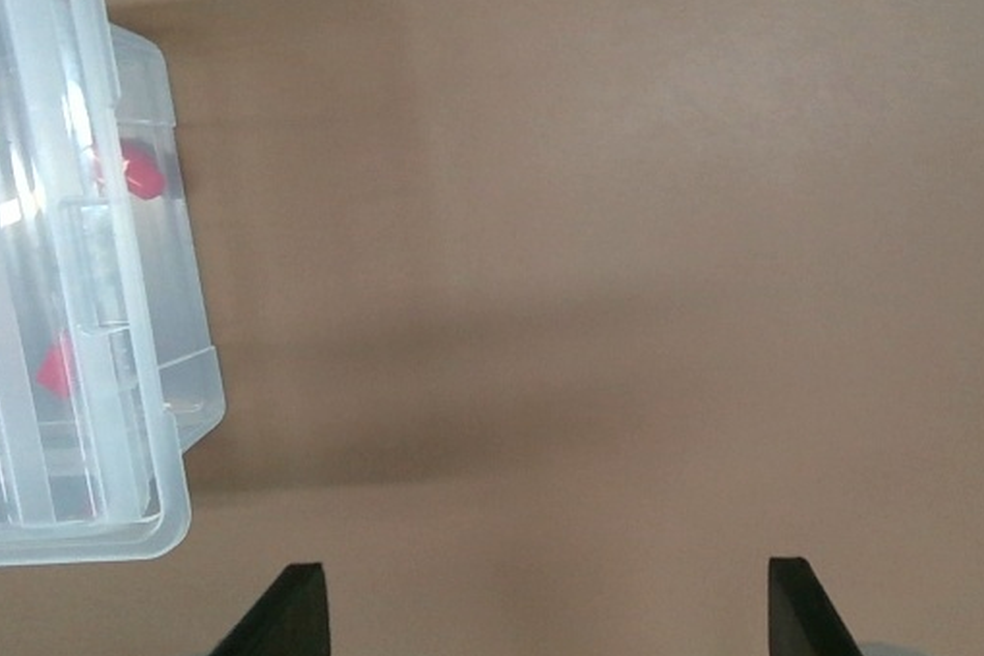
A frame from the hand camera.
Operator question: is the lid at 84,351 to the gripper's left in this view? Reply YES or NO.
YES
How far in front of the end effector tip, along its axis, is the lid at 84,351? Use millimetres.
318
